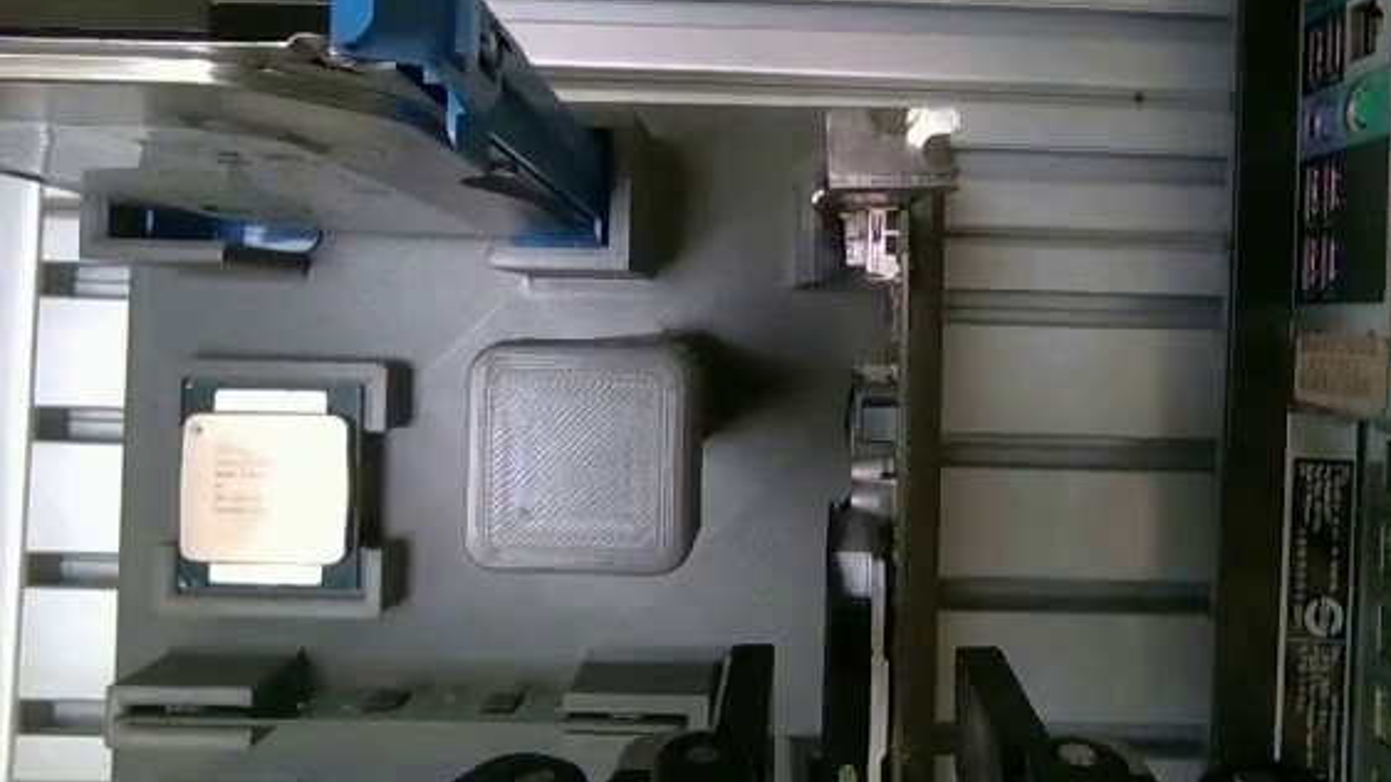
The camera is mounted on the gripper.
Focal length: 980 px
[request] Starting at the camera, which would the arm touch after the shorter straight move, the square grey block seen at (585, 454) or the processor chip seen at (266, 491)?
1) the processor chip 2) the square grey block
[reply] 2
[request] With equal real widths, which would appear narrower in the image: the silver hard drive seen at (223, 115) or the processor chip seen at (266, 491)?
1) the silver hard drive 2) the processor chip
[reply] 2
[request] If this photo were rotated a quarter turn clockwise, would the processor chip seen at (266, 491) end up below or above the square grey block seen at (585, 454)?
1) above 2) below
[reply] 1
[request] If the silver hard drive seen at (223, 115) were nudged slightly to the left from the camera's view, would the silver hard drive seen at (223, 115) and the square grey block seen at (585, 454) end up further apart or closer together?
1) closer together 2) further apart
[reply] 2
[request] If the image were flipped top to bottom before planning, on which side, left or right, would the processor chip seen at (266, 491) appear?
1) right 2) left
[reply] 2
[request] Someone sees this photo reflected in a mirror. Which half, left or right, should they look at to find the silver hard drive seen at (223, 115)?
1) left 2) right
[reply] 2
